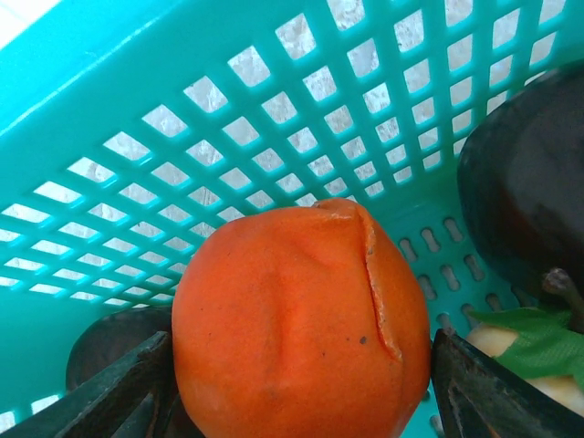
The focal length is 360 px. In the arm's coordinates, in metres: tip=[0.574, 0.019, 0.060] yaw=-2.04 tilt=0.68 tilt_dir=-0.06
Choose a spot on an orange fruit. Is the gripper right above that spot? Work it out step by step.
Orange fruit: pixel (301, 328)
Where the gripper would land: (303, 349)
Error right in the image ≈ 0.004 m
Error up in the image ≈ 0.007 m
Image right, in the arm's axes = (cos(yaw), sin(yaw)) = (cos(-2.04), sin(-2.04)) = (-0.452, -0.892)
Image up, in the arm's axes = (-sin(yaw), cos(yaw)) = (0.892, -0.452)
Move = error right × image right + error up × image up = 0.004 × (-0.452, -0.892) + 0.007 × (0.892, -0.452) = (0.004, -0.007) m
Goal = tip + move = (0.574, 0.019) + (0.004, -0.007) = (0.578, 0.012) m
Length of the move = √(0.004² + (-0.007)²) = 0.008 m
Lined up (within 0.02 m)? 0.008 < 0.02, so yes
